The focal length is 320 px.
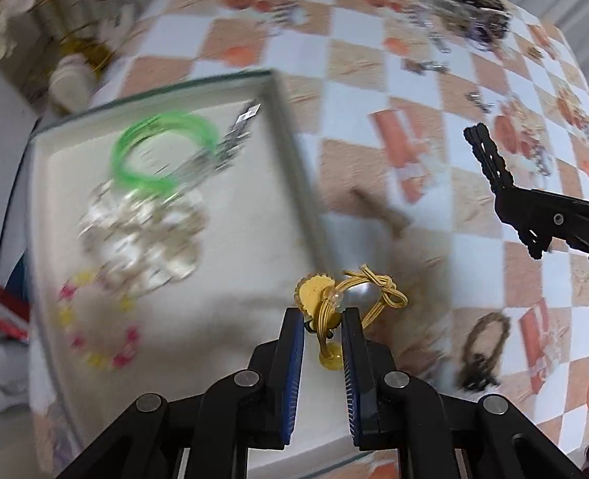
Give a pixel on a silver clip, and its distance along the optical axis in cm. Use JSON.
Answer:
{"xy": [236, 134], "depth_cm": 23.7}

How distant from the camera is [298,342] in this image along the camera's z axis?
0.096 metres

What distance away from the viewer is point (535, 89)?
33.5 cm

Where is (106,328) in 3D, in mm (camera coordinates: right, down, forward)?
(-135, 63, 193)

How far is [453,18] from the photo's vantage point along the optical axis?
325 mm

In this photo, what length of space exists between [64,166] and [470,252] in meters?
0.361

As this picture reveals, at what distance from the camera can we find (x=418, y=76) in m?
0.294

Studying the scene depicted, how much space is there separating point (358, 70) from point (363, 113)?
0.055 metres

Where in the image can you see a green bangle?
(164,150)

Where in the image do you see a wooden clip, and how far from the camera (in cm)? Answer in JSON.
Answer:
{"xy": [382, 213], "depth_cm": 25.1}

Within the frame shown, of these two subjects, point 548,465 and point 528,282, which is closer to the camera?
point 548,465

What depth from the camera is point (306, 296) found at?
0.122m

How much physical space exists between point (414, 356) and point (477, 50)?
0.399 meters

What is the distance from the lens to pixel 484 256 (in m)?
0.258

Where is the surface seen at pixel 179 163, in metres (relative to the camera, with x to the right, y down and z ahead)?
(-0.088, -0.057, 0.227)

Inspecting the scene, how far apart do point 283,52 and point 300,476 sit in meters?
0.354

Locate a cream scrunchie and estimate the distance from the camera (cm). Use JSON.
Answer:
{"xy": [142, 238], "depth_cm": 18.1}

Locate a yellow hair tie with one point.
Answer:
[345, 296]

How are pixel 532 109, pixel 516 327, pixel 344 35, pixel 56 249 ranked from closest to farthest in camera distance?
pixel 56 249, pixel 516 327, pixel 344 35, pixel 532 109

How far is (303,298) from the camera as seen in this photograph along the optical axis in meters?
0.121

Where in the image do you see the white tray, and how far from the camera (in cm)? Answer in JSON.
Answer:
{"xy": [299, 170], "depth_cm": 22.1}

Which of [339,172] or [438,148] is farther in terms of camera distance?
[438,148]

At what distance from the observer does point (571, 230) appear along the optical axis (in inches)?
3.82
